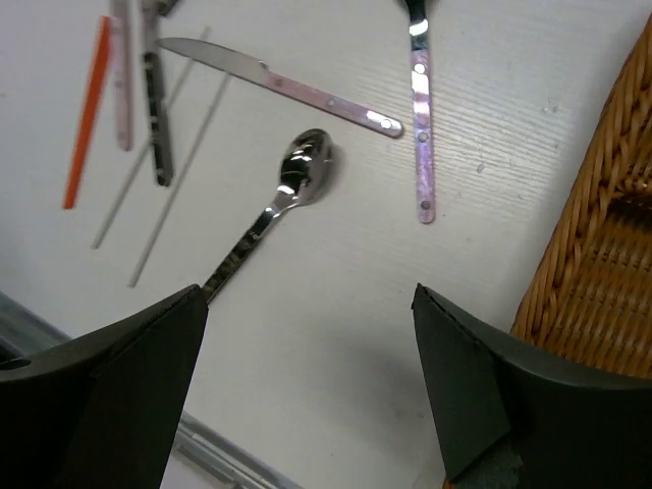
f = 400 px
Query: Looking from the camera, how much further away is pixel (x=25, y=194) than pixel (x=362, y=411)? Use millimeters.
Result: 117
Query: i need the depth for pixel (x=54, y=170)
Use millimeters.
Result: 406
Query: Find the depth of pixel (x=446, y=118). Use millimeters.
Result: 274
